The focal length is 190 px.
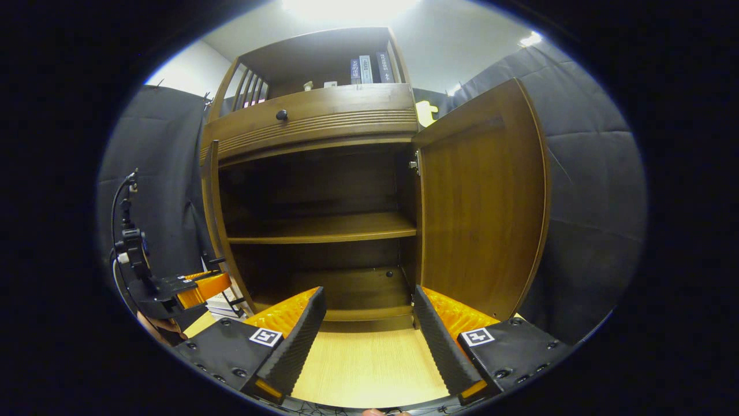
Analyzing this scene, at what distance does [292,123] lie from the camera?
328mm

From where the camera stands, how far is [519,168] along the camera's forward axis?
0.109m

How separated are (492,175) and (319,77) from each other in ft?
2.864

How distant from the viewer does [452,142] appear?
20.9cm

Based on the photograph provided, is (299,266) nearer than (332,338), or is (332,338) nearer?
(332,338)

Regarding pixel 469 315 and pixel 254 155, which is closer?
pixel 469 315

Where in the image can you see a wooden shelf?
(323, 228)

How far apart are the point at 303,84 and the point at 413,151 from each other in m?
0.707

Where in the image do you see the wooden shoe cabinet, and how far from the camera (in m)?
(323, 125), 0.332 m

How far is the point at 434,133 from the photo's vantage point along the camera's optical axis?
9.93 inches

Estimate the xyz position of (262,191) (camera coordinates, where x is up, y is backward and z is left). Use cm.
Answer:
(10.1, -67.9, 45.4)

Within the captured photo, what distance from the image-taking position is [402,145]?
0.405 meters

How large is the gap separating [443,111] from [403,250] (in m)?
1.145

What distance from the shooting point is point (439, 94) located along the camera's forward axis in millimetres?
1068

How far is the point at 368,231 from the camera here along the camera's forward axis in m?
0.434

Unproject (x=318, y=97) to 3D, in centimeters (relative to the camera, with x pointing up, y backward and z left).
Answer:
(28.9, -32.2, 11.5)

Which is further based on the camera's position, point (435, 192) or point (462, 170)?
point (435, 192)

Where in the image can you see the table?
(364,364)

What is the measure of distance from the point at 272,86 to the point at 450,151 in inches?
36.12

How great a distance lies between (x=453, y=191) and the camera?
0.234m
